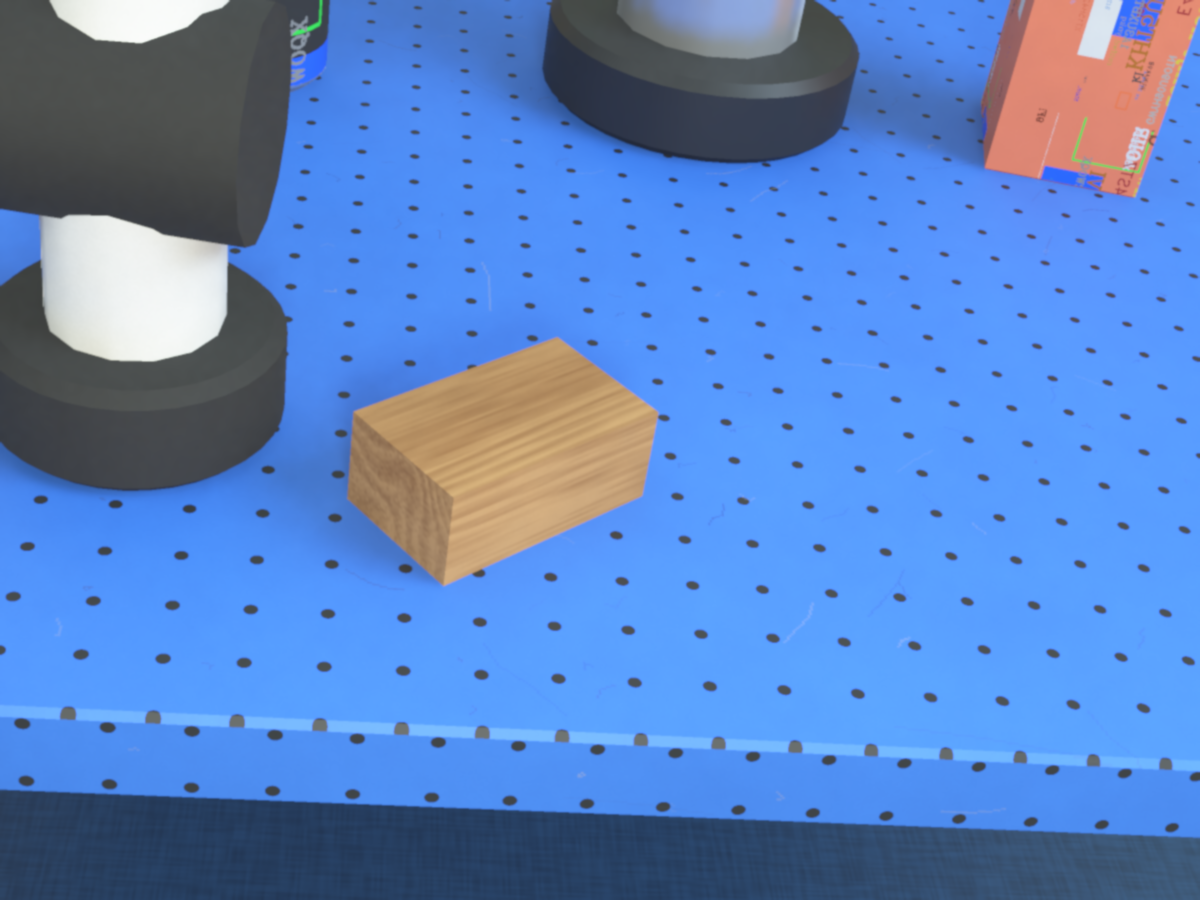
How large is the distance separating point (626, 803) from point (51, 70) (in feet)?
0.783

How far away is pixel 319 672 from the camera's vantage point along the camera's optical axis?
46.3 cm

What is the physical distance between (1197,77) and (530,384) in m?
0.493

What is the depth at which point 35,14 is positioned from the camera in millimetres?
453

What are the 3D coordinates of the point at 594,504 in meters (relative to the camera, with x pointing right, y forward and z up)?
(-0.002, 0.526, -0.016)

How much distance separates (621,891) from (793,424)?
70.7cm

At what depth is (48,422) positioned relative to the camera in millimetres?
494

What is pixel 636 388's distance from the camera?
0.588 meters

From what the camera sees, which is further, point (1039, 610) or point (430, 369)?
point (430, 369)

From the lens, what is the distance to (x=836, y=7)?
880 mm

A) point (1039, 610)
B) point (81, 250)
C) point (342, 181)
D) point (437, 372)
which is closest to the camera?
point (81, 250)

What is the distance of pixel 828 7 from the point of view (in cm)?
87.8

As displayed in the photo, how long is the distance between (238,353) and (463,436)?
70 mm

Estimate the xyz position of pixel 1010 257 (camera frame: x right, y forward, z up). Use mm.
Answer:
(160, 697, 75)

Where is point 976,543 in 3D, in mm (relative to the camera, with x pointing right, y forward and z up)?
(115, 546, -28)

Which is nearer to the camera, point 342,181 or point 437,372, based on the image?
point 437,372

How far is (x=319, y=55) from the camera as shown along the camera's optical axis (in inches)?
28.53

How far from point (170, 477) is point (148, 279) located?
0.189 feet

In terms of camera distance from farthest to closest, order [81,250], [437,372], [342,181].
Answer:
[342,181], [437,372], [81,250]

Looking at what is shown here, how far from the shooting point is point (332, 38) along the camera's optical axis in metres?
0.771

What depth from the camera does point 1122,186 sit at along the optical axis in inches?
29.59

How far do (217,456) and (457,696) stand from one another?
10.7 centimetres
